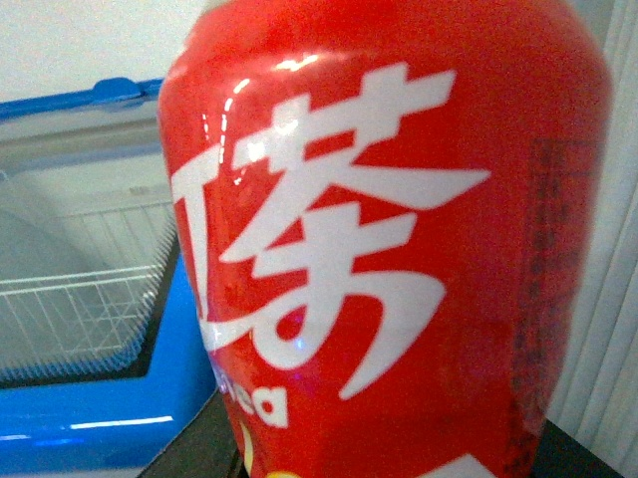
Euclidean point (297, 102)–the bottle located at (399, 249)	25 millimetres.
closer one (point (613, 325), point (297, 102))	Point (297, 102).
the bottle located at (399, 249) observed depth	56 millimetres.
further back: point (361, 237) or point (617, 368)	Point (617, 368).
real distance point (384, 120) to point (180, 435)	60 millimetres.
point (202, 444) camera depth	65 millimetres.
